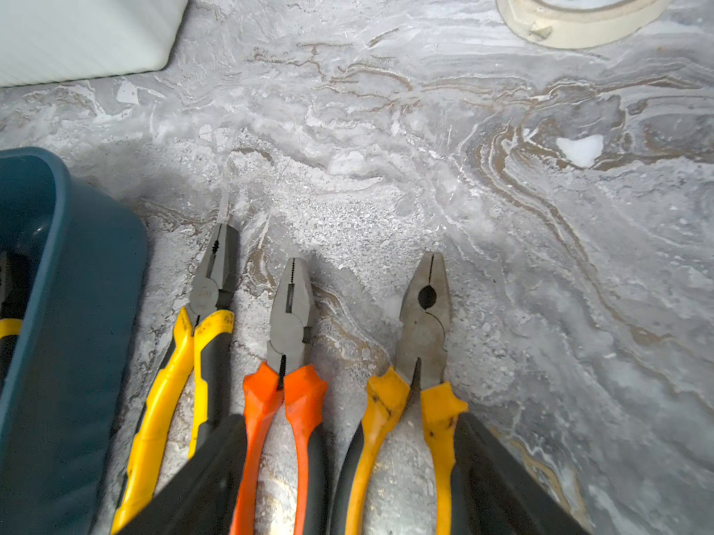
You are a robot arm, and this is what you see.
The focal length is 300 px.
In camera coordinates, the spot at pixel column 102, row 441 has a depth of 18.0 centimetres.
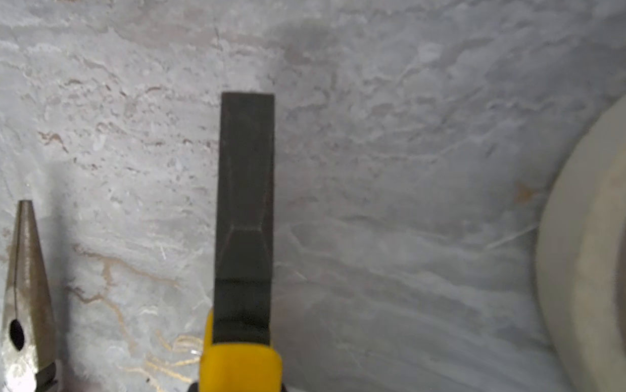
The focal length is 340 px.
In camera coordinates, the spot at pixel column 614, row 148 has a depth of 7.7 centimetres.
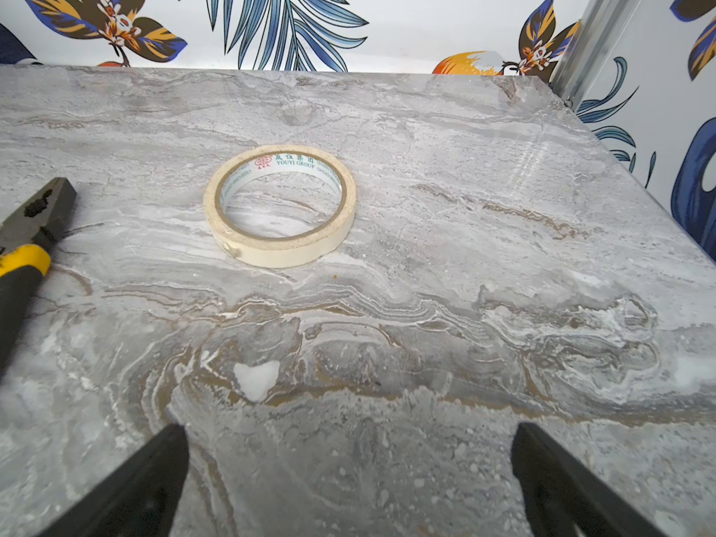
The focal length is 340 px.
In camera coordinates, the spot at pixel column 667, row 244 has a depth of 23.7 centimetres.
